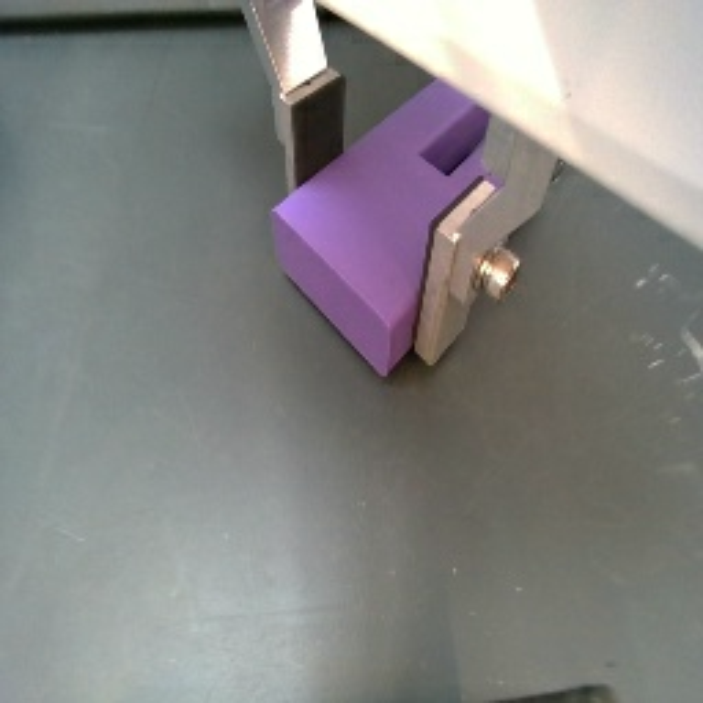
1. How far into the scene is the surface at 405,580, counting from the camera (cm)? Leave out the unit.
11.1
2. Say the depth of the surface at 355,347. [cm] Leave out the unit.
14.1
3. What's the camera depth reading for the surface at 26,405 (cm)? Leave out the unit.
13.4
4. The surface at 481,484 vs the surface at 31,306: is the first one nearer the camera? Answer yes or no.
yes
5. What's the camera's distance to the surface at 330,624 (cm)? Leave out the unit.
10.6
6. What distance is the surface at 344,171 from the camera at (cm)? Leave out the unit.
15.1
